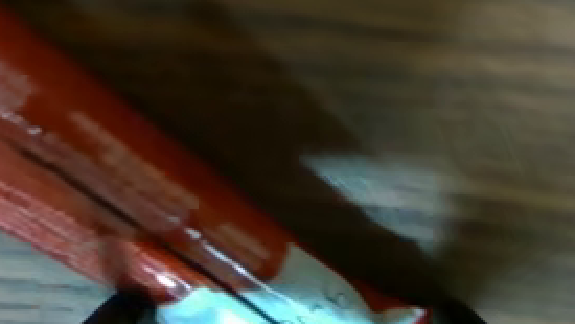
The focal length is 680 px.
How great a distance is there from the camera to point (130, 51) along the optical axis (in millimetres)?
76

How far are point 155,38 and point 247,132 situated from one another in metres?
0.016

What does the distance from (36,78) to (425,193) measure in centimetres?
4.9

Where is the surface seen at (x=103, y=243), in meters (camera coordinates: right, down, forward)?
(-0.022, 0.010, 0.084)

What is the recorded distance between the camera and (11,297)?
0.325 feet

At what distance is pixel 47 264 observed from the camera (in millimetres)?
95

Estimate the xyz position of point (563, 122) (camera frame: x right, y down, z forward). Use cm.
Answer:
(3.3, -0.5, 8.1)

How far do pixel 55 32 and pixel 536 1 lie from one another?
53 millimetres

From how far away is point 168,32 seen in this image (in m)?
0.074

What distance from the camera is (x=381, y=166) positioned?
0.278ft

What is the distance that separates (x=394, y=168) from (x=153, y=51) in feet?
0.107

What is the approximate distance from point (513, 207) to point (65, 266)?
0.199 feet

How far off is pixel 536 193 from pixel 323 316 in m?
0.032

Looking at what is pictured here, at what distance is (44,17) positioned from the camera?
0.240 ft

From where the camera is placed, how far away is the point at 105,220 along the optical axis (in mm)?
82

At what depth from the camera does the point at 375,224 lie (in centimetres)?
9.0

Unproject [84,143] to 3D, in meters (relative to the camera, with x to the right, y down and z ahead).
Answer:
(-0.023, -0.002, 0.076)

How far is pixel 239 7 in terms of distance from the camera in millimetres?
72
